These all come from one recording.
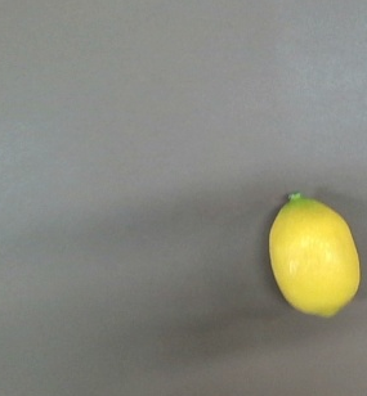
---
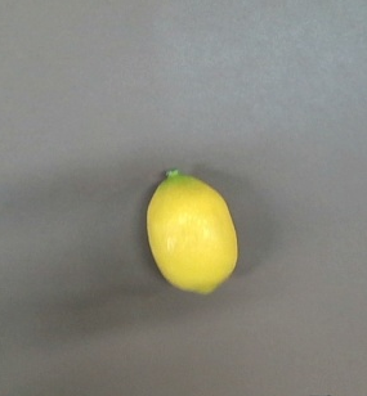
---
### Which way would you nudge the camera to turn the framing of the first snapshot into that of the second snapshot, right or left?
Right.

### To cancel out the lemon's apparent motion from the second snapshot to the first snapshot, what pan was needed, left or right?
Right.

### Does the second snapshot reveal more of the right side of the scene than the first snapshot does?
Yes.

